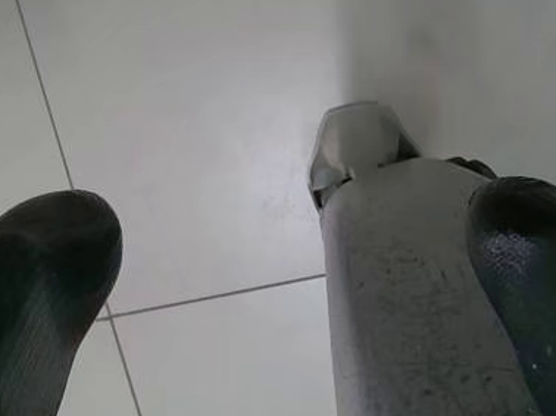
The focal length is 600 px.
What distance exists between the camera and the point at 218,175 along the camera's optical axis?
25.50 inches

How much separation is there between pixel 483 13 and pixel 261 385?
1.560 feet

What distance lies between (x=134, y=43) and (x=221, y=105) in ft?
0.36

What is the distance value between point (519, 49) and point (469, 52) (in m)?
0.05

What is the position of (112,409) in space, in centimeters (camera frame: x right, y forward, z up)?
(-20.5, 74.2, -24.9)

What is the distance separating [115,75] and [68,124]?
79mm

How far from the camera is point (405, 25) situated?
594mm

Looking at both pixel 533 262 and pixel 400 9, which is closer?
pixel 533 262

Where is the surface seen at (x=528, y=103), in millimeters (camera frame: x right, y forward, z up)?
(251, 610, 106)

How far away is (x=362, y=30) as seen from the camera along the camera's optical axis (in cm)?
59.6

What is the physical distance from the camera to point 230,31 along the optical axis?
0.60 metres

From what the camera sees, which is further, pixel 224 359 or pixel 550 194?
pixel 224 359

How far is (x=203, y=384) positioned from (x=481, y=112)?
438 millimetres

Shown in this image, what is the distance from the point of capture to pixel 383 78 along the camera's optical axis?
605 millimetres

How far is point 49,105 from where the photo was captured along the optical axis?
633mm

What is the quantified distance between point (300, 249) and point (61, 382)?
1.905 feet

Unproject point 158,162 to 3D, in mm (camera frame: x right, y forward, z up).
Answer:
(-132, 647, 50)

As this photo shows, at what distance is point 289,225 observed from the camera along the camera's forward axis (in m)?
0.66

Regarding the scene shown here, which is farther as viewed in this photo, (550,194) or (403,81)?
(403,81)

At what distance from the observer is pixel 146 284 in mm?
690

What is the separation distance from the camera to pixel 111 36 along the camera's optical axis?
0.61m
